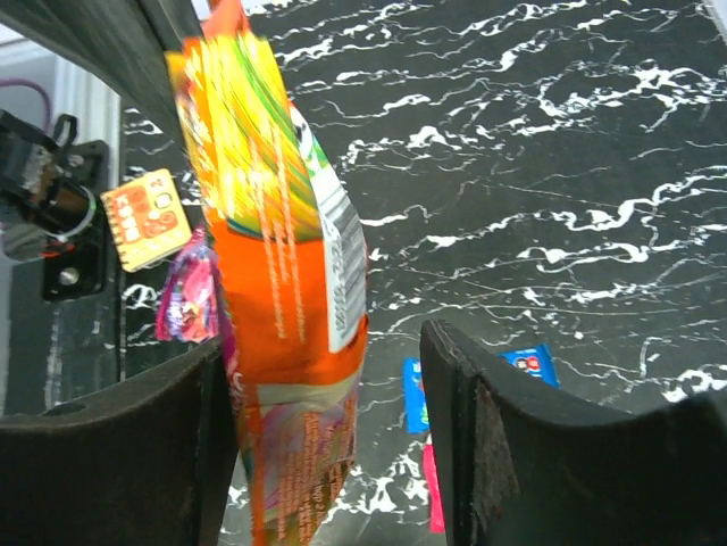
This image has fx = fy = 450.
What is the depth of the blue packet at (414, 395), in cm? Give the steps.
True size ≈ 6.4 cm
Edge pixels: (411, 358), (418, 432)
Size in the image = sqrt((418 - 411)^2 + (432 - 358)^2) = 74 px
Depth = focal length * true size / size in the image = 450 * 6.4 / 74 = 38.9 cm
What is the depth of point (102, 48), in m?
0.090
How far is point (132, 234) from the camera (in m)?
0.485
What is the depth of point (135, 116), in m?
0.556
